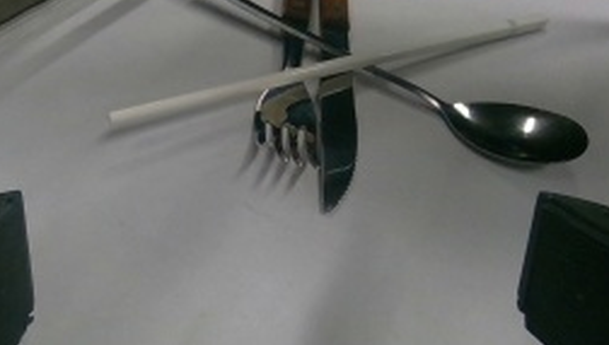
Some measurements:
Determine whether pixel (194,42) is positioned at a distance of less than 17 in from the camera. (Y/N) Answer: Y
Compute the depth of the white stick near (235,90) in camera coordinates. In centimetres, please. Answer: 20.8 cm
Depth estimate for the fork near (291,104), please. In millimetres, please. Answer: 209 mm
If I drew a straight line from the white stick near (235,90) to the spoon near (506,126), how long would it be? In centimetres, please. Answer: 11.0 cm
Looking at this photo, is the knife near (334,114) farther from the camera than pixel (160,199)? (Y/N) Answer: Y
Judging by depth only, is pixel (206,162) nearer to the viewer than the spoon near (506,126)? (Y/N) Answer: Y
